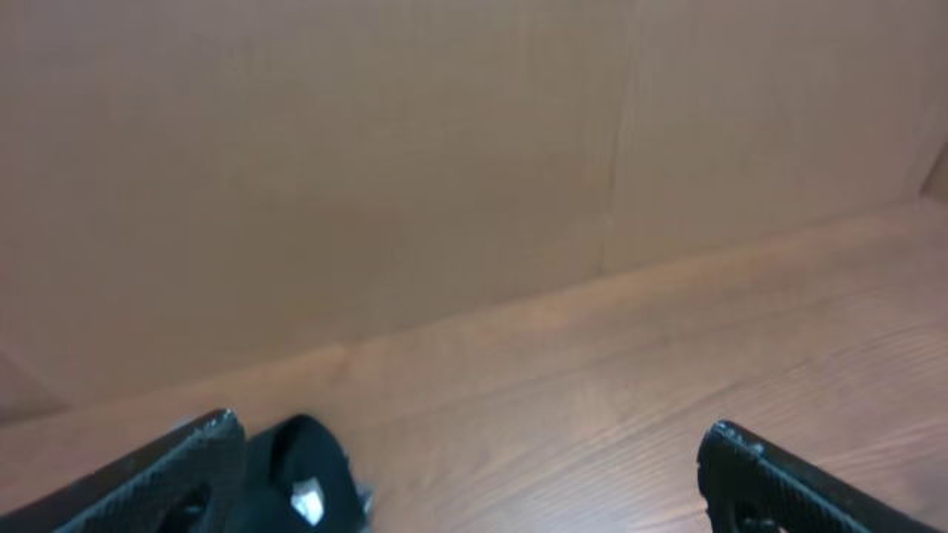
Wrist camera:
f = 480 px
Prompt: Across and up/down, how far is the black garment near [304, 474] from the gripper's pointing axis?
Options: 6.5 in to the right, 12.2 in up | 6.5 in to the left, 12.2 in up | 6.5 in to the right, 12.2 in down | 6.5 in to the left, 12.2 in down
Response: 6.5 in to the left, 12.2 in down

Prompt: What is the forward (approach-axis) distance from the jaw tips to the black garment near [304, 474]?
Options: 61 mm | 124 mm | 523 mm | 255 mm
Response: 255 mm

